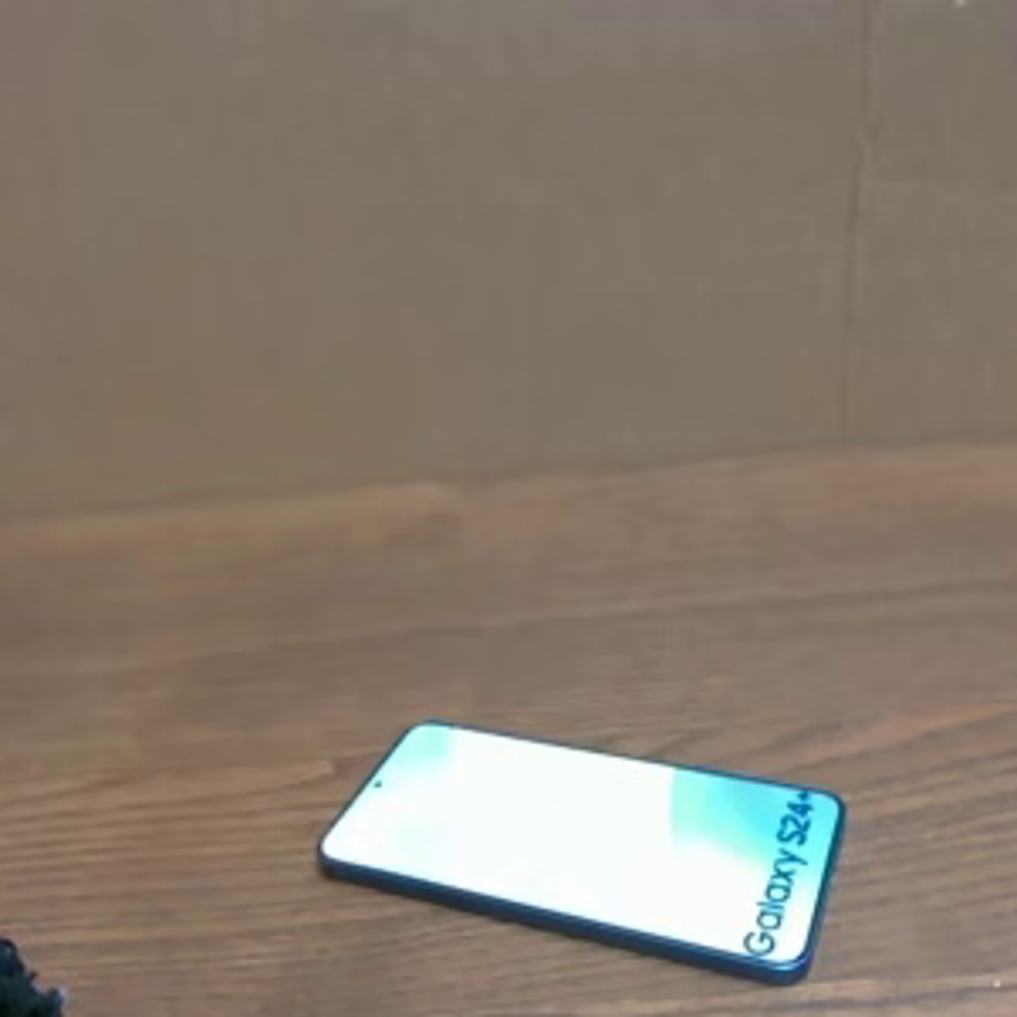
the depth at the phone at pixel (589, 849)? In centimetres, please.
34.3
